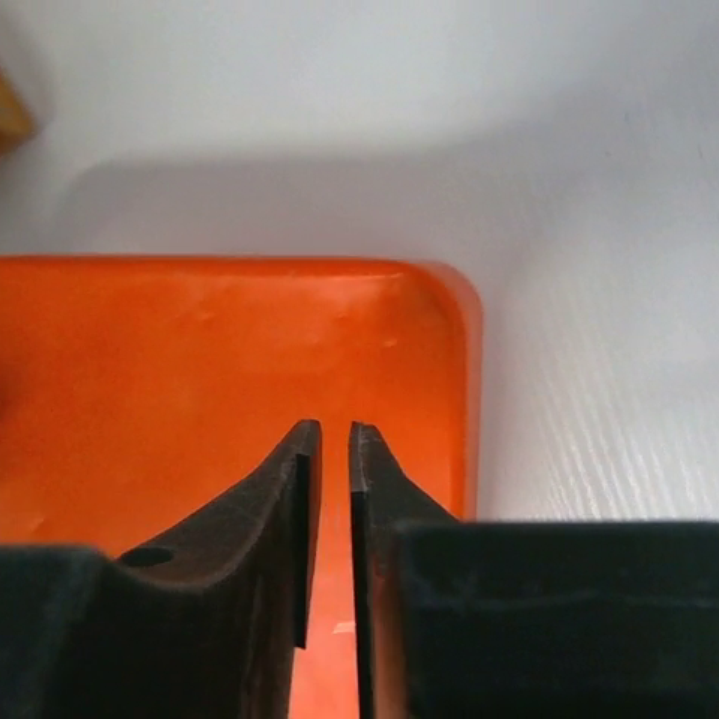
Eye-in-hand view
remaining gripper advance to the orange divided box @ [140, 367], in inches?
Estimated 1.8 inches.
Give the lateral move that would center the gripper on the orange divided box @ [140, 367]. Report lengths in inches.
Should be 2.5 inches left.
